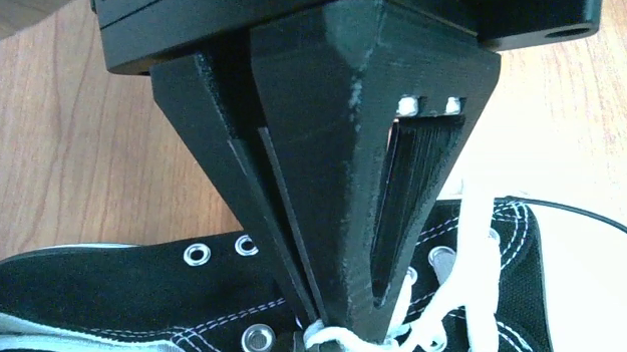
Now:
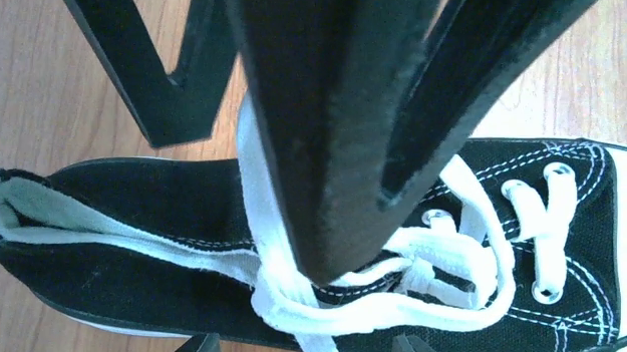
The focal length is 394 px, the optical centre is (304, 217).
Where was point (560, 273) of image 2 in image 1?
[491, 339]
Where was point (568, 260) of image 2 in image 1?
[500, 325]
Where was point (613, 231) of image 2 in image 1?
[542, 292]
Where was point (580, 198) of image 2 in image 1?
[504, 262]
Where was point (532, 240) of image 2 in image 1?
[463, 307]
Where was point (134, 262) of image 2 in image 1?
out of view
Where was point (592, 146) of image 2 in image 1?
[518, 206]
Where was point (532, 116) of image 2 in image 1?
[471, 168]
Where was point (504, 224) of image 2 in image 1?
[428, 296]
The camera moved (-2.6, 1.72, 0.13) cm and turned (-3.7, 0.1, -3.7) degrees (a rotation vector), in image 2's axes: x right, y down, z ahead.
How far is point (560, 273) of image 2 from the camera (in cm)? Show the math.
In image 1: (491, 339)
Lens distortion: small
Without the rotation = (491, 339) rotated by (3.7, -0.1, 3.7) degrees = (479, 323)
Parallax in x = 479 - 560 = -81 px
Pixels from centre = 479 - 304 = 175 px
Depth = (focal length * move right - pixels from centre * move ahead) / parallax = (394 * (-2.6) - 175 * 0.13) / (-81) = (-1024.4 - 22.75) / (-81) = -1047.15 / (-81) = 12.9 cm
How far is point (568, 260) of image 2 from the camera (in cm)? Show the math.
In image 1: (500, 325)
Lens distortion: small
Without the rotation = (500, 325) rotated by (3.7, -0.1, 3.7) degrees = (490, 310)
Parallax in x = 490 - 568 = -78 px
Pixels from centre = 490 - 304 = 186 px
Depth = (focal length * move right - pixels from centre * move ahead) / parallax = (394 * (-2.6) - 186 * 0.13) / (-78) = (-1024.4 - 24.18) / (-78) = -1048.58 / (-78) = 13.4 cm
